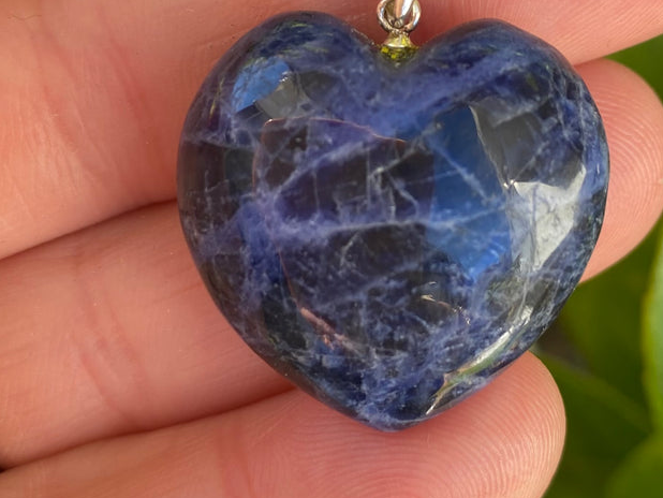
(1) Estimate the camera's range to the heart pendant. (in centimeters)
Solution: 13.7 cm
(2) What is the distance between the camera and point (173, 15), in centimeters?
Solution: 15.6 cm
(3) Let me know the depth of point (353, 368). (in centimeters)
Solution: 14.0 cm
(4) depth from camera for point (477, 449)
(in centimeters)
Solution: 14.7 cm
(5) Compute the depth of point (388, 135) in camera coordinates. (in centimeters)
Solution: 13.8 cm
